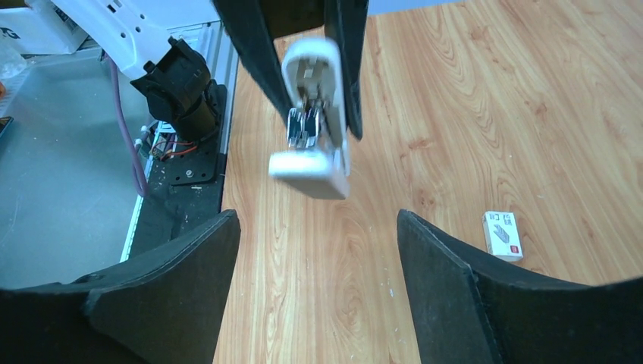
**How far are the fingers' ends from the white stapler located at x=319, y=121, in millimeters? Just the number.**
47

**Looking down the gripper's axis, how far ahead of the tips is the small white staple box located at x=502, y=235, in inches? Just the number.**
4.0

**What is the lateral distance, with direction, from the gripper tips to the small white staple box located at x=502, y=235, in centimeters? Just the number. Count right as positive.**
21.1

